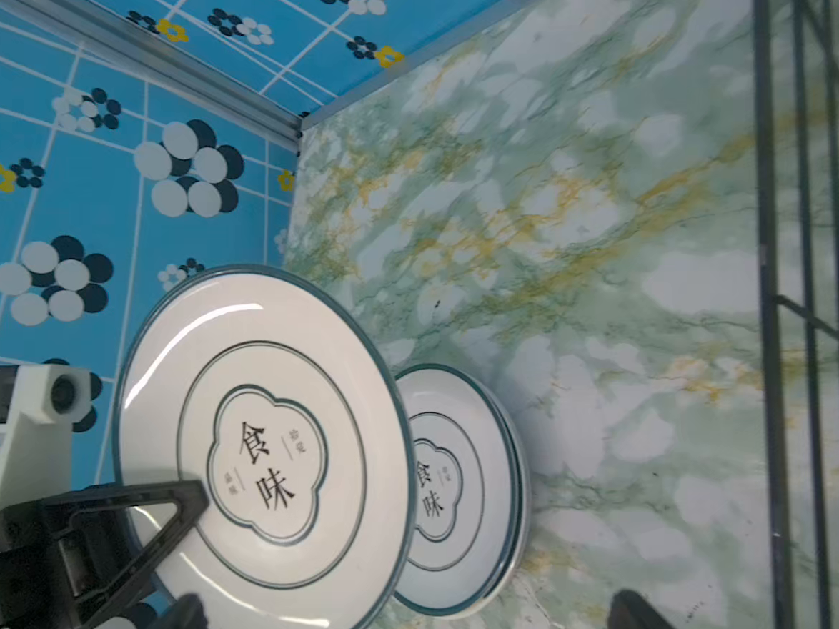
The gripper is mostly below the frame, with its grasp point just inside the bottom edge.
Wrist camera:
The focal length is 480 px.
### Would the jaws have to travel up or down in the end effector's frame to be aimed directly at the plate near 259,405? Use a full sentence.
In the gripper's frame, pointing straight at the plate near 259,405 requires the gripper to move down.

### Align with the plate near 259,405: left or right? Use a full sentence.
In this image, the plate near 259,405 sits on the gripper's left.

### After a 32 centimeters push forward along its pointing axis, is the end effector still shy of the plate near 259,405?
no

